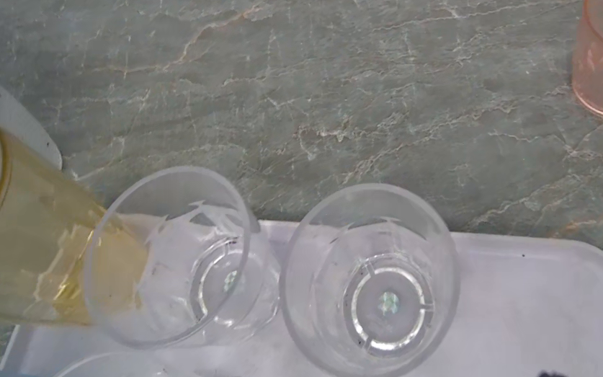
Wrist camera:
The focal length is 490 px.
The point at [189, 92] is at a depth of 16 inches.
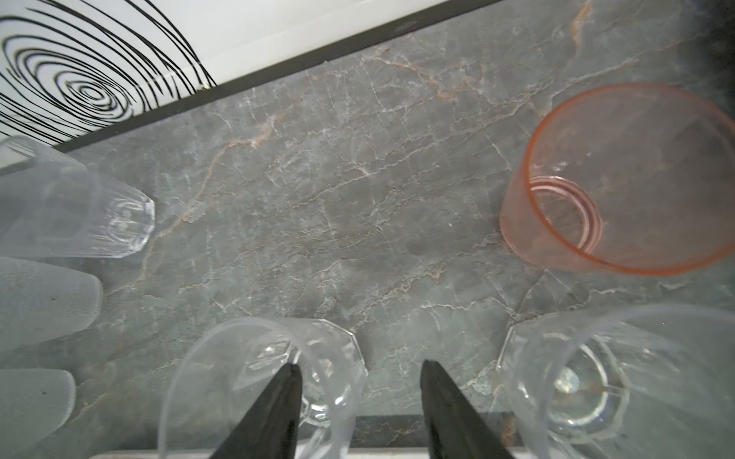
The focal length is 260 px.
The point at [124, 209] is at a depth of 10 inches.
